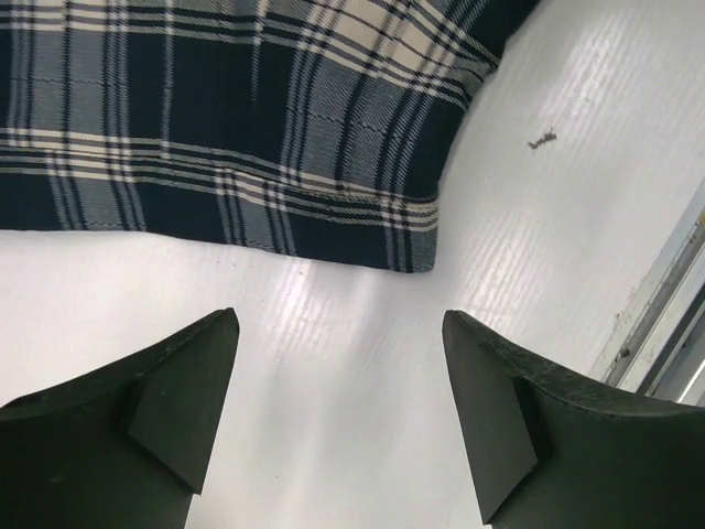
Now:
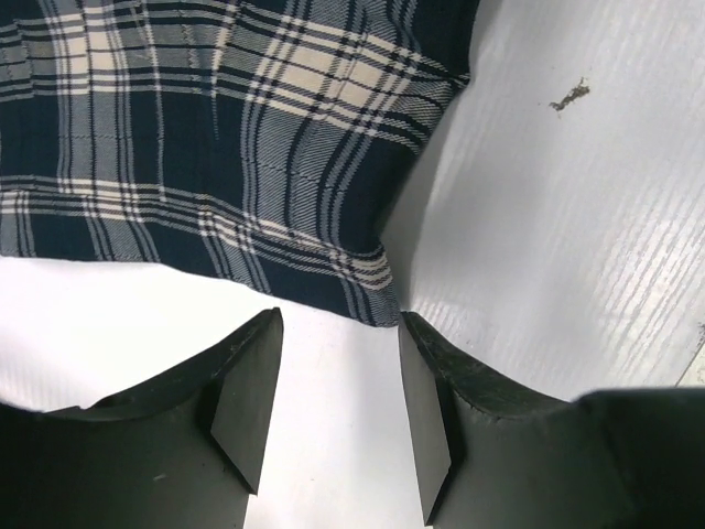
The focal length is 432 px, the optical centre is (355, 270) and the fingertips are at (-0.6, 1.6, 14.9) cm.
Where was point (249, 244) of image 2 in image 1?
[280, 200]
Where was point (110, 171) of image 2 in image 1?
[92, 122]
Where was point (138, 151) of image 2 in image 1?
[134, 101]
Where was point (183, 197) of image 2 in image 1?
[195, 153]
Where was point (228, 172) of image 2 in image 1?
[263, 124]
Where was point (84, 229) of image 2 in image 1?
[45, 191]
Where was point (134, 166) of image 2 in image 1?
[129, 118]
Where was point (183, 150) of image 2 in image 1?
[199, 101]
